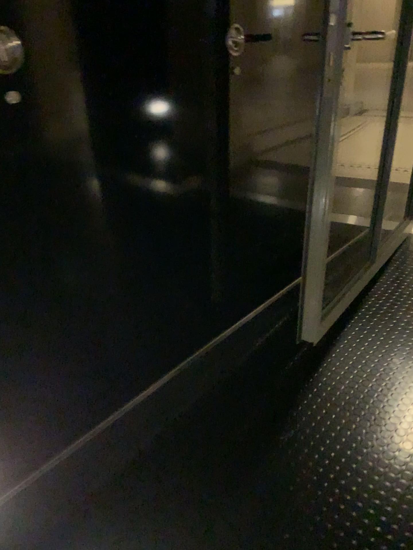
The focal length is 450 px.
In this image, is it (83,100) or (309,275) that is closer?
(83,100)

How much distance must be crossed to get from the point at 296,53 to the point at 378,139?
0.63 m

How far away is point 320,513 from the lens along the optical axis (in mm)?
1233

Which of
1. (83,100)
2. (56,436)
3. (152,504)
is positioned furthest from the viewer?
(152,504)

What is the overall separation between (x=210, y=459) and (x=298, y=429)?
1.01ft

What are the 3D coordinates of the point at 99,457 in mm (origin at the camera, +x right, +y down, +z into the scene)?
(-317, 562, 1353)

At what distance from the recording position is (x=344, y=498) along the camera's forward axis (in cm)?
127

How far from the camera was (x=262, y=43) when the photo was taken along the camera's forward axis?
1.37 m

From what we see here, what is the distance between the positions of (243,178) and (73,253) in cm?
66

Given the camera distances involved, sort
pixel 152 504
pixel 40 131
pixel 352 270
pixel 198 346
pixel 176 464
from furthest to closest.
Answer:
1. pixel 352 270
2. pixel 198 346
3. pixel 176 464
4. pixel 152 504
5. pixel 40 131

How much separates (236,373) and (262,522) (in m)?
0.59

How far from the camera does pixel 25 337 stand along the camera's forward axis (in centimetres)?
102

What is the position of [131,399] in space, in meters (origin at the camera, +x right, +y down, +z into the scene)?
(-0.23, 0.40, 1.38)

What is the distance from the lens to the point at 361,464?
136 centimetres

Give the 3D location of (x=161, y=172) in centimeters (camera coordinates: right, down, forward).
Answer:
(-12, -26, 121)

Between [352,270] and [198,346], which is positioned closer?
[198,346]

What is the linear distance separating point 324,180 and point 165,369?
32.1 inches

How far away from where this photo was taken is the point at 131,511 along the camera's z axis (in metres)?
1.29

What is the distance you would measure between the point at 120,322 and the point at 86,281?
183 mm

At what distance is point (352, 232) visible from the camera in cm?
216

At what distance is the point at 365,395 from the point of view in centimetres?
160

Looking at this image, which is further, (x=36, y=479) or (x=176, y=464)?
(x=176, y=464)

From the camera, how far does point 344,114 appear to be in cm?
152
